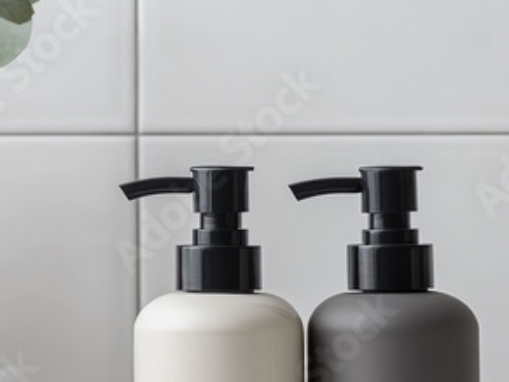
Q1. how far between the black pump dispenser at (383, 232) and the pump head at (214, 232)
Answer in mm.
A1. The segment joining the black pump dispenser at (383, 232) and the pump head at (214, 232) has a length of 75 mm.

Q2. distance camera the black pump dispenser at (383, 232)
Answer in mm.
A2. The black pump dispenser at (383, 232) sits 933 mm from the camera.

